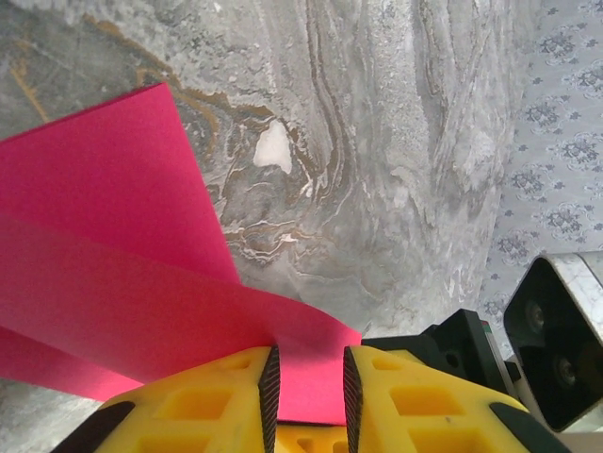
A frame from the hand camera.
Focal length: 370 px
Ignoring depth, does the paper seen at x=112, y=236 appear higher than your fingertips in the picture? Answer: yes
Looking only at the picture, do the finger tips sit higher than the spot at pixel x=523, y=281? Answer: no
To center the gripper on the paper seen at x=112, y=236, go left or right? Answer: left
